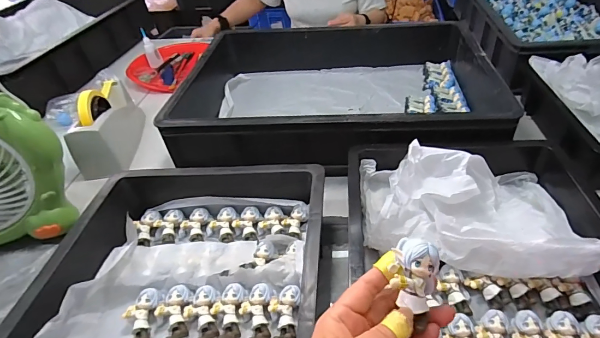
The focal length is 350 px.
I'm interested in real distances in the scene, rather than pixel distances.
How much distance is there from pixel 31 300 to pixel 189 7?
2.362 metres

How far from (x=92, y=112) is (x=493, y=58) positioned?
847 millimetres

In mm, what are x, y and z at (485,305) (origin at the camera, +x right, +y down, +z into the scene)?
(222, 162, 403)

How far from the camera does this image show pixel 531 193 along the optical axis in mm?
483

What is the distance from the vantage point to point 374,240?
1.412ft

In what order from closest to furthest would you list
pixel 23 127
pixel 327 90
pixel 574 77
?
pixel 23 127
pixel 574 77
pixel 327 90

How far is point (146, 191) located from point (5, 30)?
895 mm

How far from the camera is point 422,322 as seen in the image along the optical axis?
250 millimetres

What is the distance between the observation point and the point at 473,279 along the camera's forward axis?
0.416 metres

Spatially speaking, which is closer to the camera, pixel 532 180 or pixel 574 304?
pixel 574 304

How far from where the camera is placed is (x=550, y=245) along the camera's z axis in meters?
0.354

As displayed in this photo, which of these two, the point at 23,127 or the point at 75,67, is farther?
the point at 75,67

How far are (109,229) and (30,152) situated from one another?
0.473 ft

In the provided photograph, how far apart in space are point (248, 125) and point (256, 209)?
0.131 meters

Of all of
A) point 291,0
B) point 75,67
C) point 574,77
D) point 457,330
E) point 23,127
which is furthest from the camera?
point 291,0

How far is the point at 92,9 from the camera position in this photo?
4.086ft

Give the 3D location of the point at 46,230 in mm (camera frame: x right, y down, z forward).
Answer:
(-369, 88, 564)

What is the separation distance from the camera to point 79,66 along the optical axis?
0.939 m

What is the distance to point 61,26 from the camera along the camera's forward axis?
1.158 m

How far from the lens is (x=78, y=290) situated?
44.5 cm

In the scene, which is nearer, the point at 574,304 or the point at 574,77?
the point at 574,304

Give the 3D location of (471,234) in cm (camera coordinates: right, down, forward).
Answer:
(20.3, 7.7, 39.6)

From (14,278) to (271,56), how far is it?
2.081 ft
